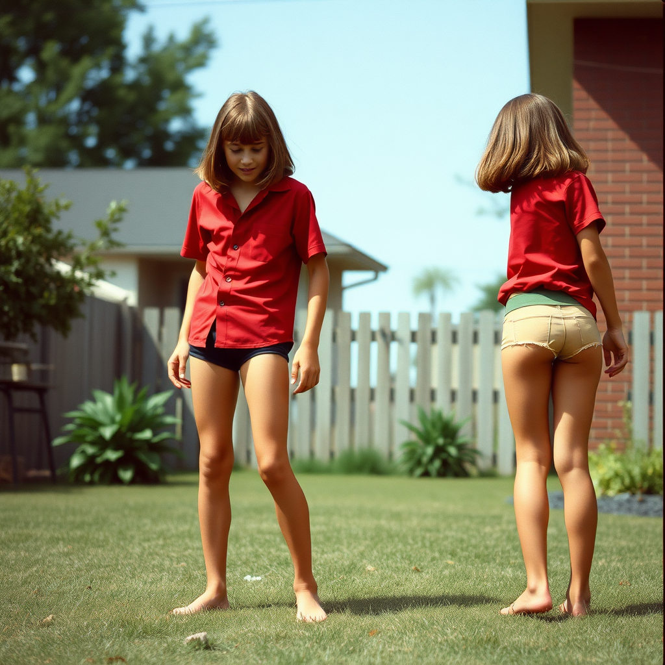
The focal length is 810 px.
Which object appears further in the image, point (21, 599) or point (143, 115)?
point (143, 115)

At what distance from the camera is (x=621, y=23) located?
810cm

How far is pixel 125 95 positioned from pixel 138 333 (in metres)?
20.2

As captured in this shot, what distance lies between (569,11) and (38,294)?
18.2 feet

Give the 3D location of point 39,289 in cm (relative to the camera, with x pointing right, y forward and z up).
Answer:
(-251, 698, 36)

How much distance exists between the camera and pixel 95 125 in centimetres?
2830

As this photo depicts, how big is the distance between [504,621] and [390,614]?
380mm

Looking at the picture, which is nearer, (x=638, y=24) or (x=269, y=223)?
(x=269, y=223)

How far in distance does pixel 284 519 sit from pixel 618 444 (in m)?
6.10

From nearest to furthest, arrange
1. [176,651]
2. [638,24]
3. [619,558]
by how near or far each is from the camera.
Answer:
1. [176,651]
2. [619,558]
3. [638,24]

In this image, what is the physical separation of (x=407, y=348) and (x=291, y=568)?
651cm

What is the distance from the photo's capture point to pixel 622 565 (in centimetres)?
369

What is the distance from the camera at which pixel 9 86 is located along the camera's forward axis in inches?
1112

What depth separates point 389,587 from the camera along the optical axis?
319cm

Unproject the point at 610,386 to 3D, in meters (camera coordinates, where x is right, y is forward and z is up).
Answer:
(2.79, 8.19, -0.55)

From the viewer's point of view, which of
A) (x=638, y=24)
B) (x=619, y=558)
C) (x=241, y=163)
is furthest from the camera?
(x=638, y=24)

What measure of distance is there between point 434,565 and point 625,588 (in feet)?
2.74

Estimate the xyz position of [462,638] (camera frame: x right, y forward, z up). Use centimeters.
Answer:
(38, 240, -90)

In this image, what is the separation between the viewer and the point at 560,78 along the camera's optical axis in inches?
398

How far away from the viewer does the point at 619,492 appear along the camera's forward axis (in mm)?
6266

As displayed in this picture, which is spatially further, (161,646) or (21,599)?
(21,599)

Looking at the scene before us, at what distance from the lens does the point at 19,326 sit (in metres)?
7.21

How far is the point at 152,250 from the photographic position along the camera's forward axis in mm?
13266
